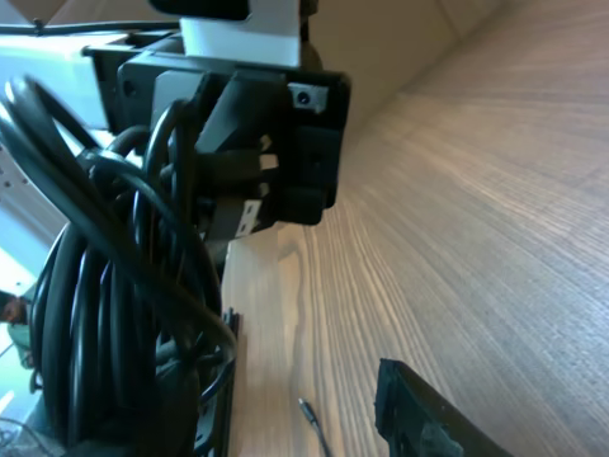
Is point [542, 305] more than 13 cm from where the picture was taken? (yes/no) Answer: Yes.
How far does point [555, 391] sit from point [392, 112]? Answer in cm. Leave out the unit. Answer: 66.8
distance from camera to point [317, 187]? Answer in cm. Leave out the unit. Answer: 19.1
